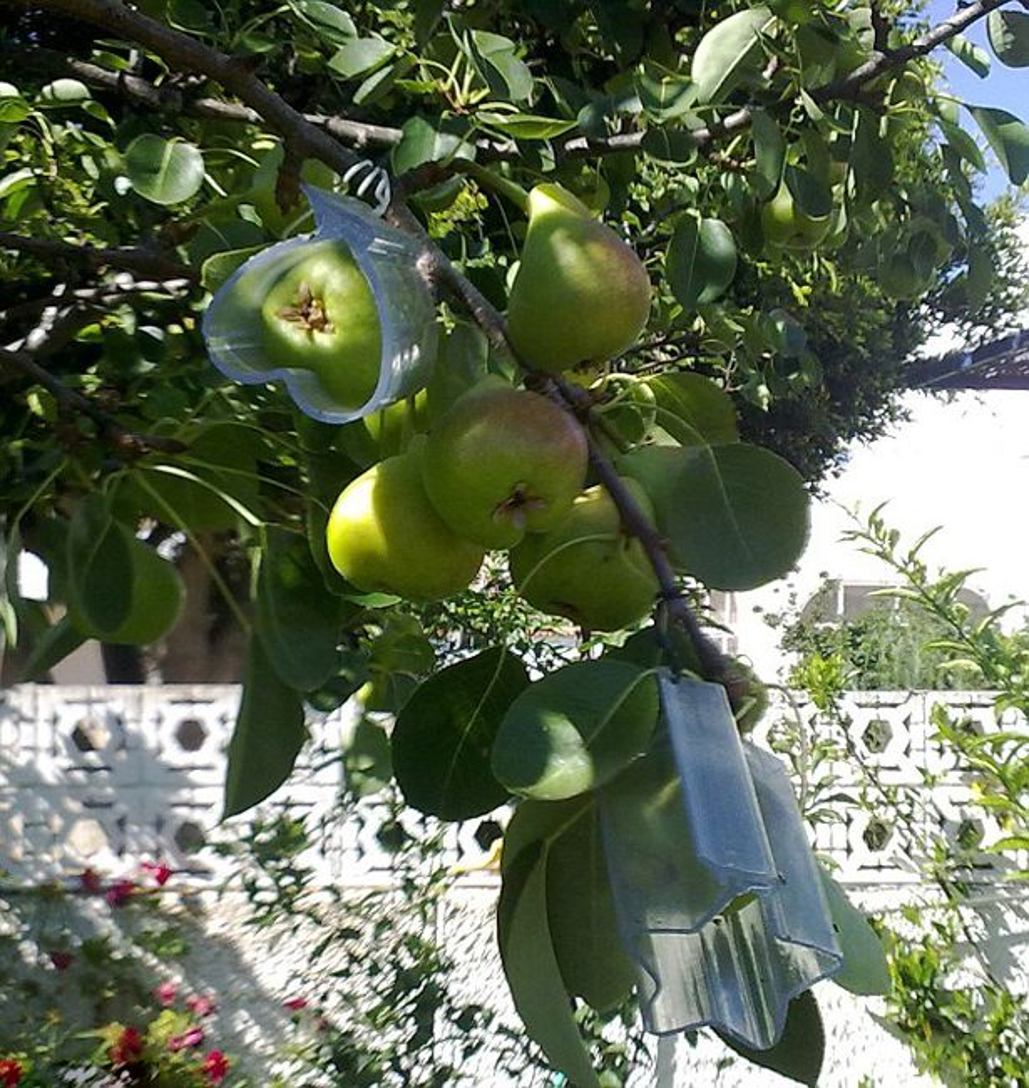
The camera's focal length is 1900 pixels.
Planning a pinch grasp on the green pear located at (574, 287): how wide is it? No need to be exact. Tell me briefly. The green pear located at (574, 287) is roughly 5 centimetres across.
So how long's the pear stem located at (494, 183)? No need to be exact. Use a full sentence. Taking its longest dimension, the pear stem located at (494, 183) measures about 3 centimetres.
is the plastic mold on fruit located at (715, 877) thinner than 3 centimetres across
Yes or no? no
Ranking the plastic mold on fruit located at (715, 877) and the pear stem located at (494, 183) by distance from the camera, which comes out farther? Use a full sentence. Of the plastic mold on fruit located at (715, 877) and the pear stem located at (494, 183), the one sitting further away is the pear stem.
